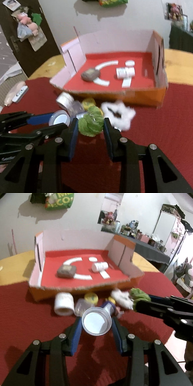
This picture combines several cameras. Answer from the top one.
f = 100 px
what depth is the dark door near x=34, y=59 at Roughly 1200 mm from the viewpoint.
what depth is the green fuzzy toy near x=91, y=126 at Roughly 108 mm from the viewpoint.
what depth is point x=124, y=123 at Roughly 151 mm from the viewpoint.
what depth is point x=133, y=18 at Roughly 891 mm from the viewpoint.
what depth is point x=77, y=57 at Roughly 348 mm from the viewpoint.
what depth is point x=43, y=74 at Roughly 447 mm from the viewpoint.
